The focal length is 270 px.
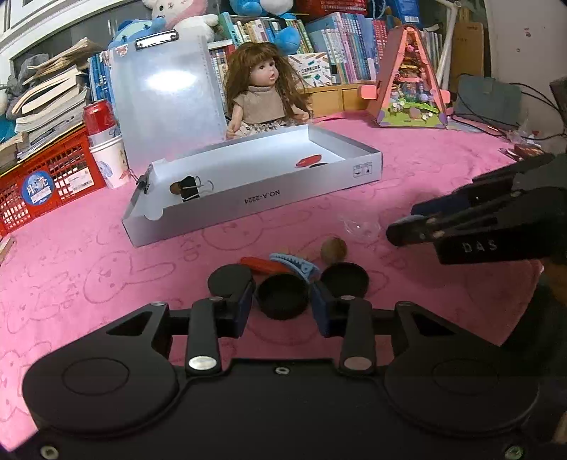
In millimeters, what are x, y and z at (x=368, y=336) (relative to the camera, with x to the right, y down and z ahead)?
(26, 34, 71)

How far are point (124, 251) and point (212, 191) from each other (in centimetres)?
14.0

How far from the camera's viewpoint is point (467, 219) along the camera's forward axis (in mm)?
123

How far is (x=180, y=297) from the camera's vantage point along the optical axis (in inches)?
7.35

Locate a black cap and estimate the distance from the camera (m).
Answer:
[282, 295], 0.170 m

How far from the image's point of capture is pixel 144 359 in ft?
0.182

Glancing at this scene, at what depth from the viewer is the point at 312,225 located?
0.804 feet

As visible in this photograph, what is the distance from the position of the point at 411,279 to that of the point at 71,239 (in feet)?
1.374

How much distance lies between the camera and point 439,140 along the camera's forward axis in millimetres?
436

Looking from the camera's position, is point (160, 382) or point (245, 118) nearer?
point (160, 382)

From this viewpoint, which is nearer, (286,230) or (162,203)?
(286,230)

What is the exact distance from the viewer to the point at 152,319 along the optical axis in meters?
0.077

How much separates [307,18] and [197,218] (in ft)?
2.419

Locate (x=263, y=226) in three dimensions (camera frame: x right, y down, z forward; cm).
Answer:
(-1.8, 0.3, 25.6)

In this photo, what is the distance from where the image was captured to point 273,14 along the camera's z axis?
1.837ft

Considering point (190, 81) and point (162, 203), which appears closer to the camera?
point (162, 203)

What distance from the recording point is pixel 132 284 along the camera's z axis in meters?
0.203

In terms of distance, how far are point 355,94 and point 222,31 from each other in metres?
0.399
